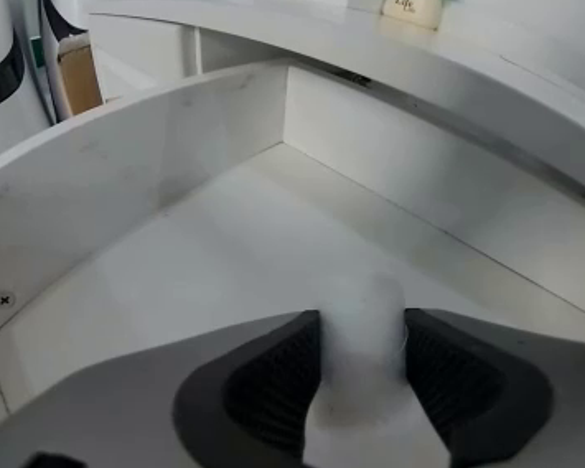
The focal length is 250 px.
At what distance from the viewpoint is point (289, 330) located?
8.9 cm

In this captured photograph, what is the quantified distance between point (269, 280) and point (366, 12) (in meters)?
0.510

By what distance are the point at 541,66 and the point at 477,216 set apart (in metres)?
0.520

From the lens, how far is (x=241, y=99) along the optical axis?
0.177 m

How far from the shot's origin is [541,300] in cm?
13.1

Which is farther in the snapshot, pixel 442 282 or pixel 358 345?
pixel 442 282

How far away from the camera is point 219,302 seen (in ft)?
0.463

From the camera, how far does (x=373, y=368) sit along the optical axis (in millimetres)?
94

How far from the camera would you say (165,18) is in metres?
0.131

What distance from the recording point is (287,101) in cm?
21.1

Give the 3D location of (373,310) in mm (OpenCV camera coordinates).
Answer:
(32, 33, 99)

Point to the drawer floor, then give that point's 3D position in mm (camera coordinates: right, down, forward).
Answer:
(229, 251), at (-39, 11, 162)

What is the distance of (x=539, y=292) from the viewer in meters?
0.135

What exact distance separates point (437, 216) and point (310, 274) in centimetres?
11.0

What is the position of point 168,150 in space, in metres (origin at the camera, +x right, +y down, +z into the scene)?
(-0.083, -0.052, 0.159)

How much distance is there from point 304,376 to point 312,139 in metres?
0.188

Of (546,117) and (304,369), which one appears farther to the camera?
(304,369)

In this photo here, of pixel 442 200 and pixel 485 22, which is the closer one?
pixel 442 200
